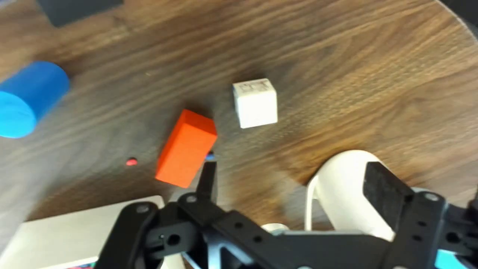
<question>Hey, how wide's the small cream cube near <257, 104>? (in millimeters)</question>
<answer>roughly 35 mm</answer>
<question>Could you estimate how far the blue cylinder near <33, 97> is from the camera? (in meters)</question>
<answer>It's roughly 0.164 m from the lens.</answer>
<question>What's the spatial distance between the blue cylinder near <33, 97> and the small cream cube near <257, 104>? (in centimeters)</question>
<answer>Around 14.8 cm, point to point.</answer>
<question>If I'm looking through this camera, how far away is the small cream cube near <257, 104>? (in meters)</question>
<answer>Its depth is about 0.221 m.</answer>
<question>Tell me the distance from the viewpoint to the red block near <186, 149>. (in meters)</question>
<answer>0.228 m or so.</answer>
